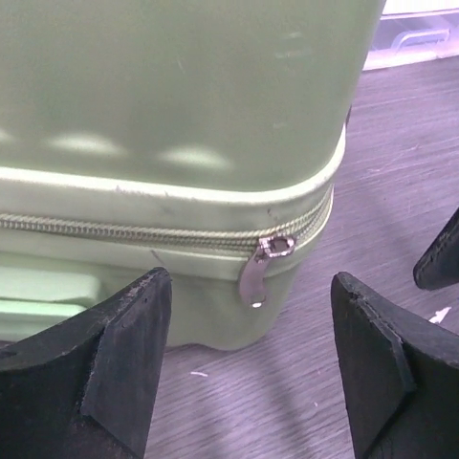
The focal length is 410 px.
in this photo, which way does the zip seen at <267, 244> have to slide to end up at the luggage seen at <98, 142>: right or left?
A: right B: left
B
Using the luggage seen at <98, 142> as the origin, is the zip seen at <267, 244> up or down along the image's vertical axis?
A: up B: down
B
